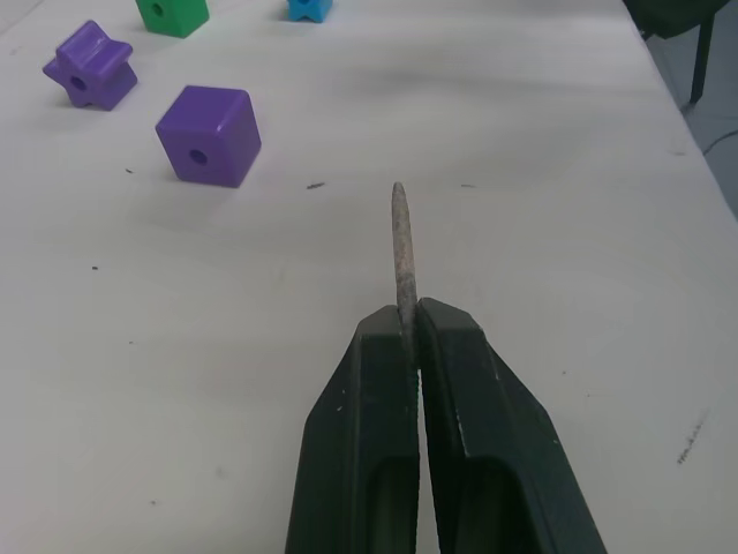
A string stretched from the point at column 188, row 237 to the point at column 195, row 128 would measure 4.1 centimeters.
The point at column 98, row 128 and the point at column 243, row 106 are 8.8 centimeters apart.
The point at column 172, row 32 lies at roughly 27.2 centimeters from the camera.
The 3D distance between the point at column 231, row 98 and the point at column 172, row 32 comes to 13.2 centimeters.
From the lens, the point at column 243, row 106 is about 18.4 centimeters away.
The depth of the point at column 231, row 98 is 18.2 centimeters.
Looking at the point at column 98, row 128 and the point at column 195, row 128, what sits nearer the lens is the point at column 195, row 128.
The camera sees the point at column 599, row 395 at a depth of 13.0 centimeters.
